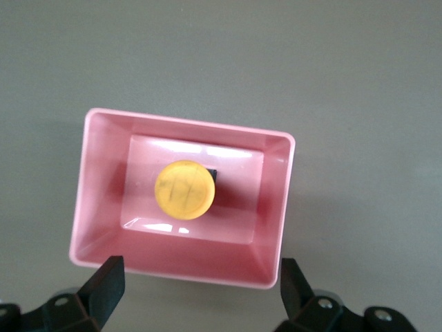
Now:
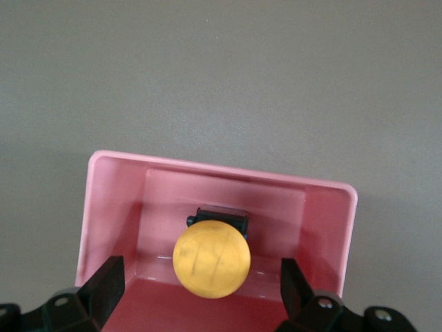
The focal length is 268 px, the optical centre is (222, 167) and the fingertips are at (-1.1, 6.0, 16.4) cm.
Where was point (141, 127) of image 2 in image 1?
[126, 100]
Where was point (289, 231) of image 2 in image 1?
[251, 187]
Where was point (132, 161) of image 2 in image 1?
[121, 119]
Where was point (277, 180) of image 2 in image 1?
[238, 131]
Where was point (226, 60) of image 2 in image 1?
[198, 44]
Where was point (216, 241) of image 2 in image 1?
[188, 174]
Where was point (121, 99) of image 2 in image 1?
[108, 76]
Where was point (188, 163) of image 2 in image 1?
[167, 118]
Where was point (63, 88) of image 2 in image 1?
[56, 65]
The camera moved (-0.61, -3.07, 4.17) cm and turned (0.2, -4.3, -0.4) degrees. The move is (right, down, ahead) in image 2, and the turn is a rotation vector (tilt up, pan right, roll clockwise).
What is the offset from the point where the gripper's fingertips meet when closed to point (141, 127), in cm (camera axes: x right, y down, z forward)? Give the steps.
Match in image 1: (126, 100)
Lens distortion: small
Without the rotation = (126, 100) rotated by (-0.2, 4.3, 0.4) degrees = (149, 102)
Shift in y = 102 - 127 = -25 px
Pixels from centre = 102 - 167 = -65 px
Depth = (focal length * move down - pixels from centre * move ahead) / shift = (268 * (-3.07) - (-65) * 4.17) / (-25) = (-822.76 - (-271.05)) / (-25) = -551.71 / (-25) = 22.1 cm
Right of the camera = (x - centre x) * depth / focal length = (141 - 222) * 22.1 / 268 = -6.7 cm
Down from the camera = (y - centre y) * depth / focal length = (127 - 167) * 22.1 / 268 = -3.3 cm
Offset = (right, down, depth) - fingertips = (-6.7, -3.3, 22.1) - (-1.1, 6.0, 16.4) = (-5.6, -9.3, 5.7) cm
Would the fingertips close on that exact spot? no
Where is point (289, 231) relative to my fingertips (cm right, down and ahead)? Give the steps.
Match in image 1: (251, 187)
Lens distortion: small
Without the rotation = (251, 187) rotated by (-0.2, 4.3, 0.4) degrees = (271, 188)
Shift in y = 188 - 231 = -43 px
Pixels from centre = 188 - 167 = 21 px
Depth = (focal length * move down - pixels from centre * move ahead) / shift = (268 * (-3.07) - 21 * 4.17) / (-43) = (-822.76 - 87.57) / (-43) = -910.33 / (-43) = 21.2 cm
Right of the camera = (x - centre x) * depth / focal length = (289 - 222) * 21.2 / 268 = 5.3 cm
Down from the camera = (y - centre y) * depth / focal length = (231 - 167) * 21.2 / 268 = 5.1 cm
Offset = (right, down, depth) - fingertips = (5.3, 5.1, 21.2) - (-1.1, 6.0, 16.4) = (6.4, -0.9, 4.8) cm
Would the fingertips close on that exact spot? no
